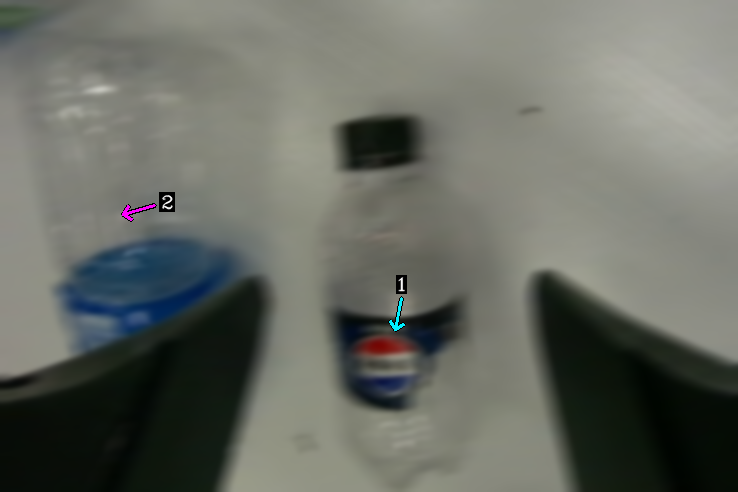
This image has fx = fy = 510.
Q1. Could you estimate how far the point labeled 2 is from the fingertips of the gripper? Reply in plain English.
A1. Something like 12.6 cm.

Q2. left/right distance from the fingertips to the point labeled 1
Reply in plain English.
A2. About 0.3 cm left.

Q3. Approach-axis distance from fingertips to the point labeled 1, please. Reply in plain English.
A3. Estimated 1.1 cm.

